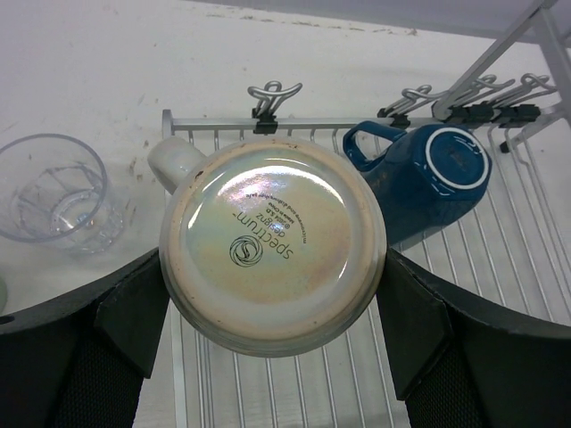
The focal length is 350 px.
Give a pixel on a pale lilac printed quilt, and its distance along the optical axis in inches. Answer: I don't see the pale lilac printed quilt anywhere in the frame.
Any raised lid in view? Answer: no
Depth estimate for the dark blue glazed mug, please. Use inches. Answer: 8.9 in.
